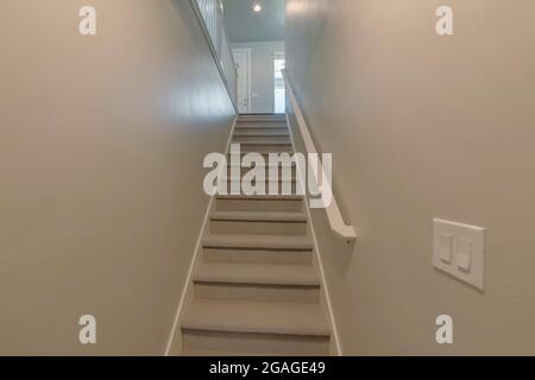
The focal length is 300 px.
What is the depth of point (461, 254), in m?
0.61
